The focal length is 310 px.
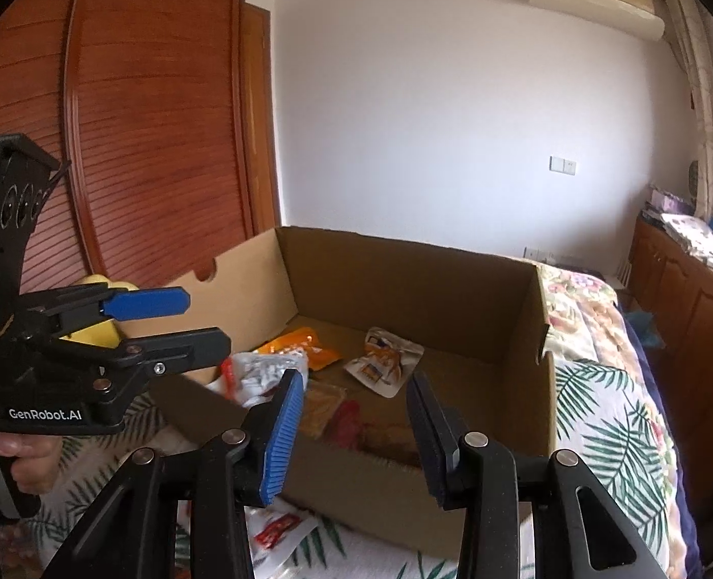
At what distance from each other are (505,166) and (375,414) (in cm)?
180.3

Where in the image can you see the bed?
(613, 418)

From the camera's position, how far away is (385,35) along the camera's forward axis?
1.468 m

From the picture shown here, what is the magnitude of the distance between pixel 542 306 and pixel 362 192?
1956 millimetres

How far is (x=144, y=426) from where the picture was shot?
0.242 metres

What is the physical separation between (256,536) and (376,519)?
3.33 inches

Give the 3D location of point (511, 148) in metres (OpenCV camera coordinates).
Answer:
(0.904, -0.828, 1.546)

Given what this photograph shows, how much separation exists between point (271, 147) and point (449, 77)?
1277 mm

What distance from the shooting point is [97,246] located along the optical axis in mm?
643

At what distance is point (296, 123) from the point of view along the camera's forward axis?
1964mm

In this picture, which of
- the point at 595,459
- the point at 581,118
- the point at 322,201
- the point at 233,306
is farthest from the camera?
the point at 322,201

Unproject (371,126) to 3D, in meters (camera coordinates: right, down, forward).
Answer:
(0.095, -1.035, 1.801)

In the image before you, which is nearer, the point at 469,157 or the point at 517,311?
the point at 517,311

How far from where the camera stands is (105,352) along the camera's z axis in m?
0.092

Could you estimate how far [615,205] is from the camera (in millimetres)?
1393

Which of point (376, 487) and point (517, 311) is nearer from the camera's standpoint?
point (376, 487)

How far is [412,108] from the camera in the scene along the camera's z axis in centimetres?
165.5

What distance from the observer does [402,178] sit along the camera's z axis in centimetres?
189.4
